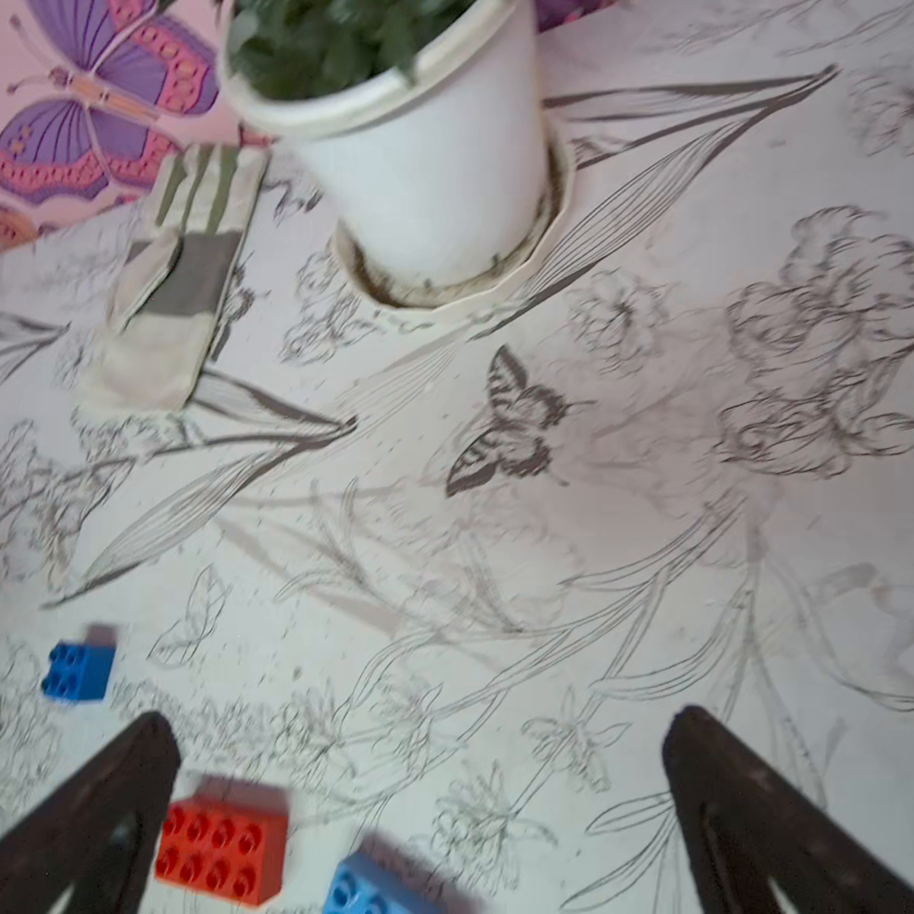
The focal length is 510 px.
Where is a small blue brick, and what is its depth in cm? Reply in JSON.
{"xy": [73, 680], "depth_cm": 31.9}
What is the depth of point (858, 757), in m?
0.197
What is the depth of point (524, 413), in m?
0.293
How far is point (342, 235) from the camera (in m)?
0.375
